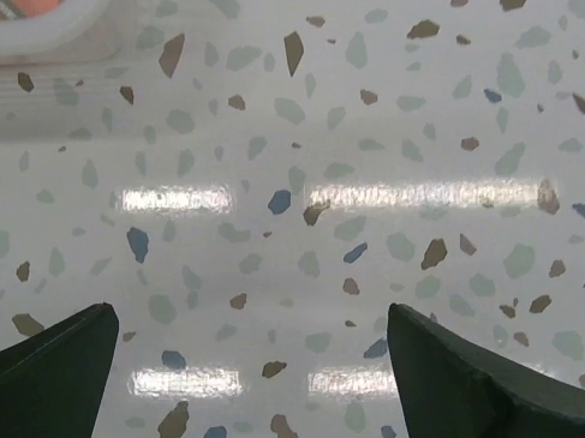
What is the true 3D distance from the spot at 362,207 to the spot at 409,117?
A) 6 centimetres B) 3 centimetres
A
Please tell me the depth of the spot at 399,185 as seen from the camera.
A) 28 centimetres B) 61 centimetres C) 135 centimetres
A
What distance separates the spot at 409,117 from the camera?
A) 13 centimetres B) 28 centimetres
B
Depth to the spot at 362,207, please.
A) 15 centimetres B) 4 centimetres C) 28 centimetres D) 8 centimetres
C
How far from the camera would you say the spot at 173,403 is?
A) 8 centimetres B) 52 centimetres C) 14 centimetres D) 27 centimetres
D
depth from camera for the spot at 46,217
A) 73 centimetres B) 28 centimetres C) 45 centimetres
B
